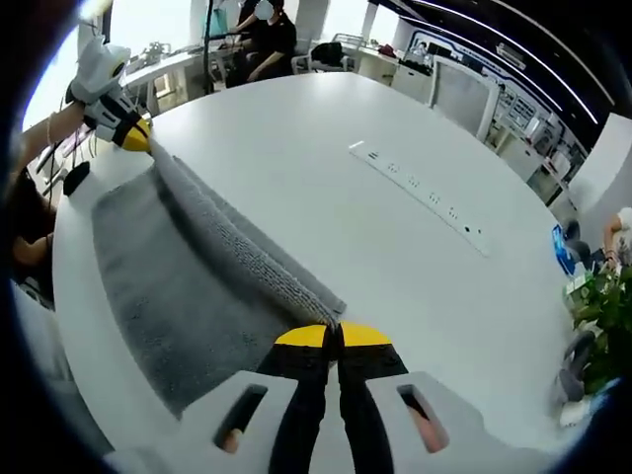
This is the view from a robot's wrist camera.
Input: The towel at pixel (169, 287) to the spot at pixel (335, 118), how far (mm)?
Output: 425 mm
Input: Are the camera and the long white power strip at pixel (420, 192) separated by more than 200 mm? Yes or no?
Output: Yes
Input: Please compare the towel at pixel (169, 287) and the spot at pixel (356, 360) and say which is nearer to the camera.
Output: The spot at pixel (356, 360)
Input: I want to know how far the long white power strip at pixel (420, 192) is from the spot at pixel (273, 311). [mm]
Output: 276 mm
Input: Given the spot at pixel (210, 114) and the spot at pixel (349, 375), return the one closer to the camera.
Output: The spot at pixel (349, 375)
